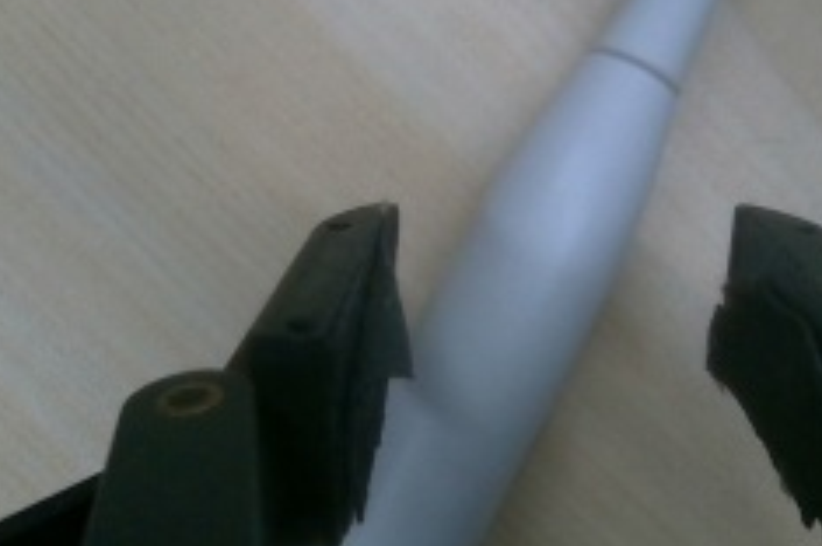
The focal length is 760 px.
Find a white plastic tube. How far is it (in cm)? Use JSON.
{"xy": [522, 295], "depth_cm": 12.4}
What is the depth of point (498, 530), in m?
0.133
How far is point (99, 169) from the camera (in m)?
0.133
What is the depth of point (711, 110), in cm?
13.8
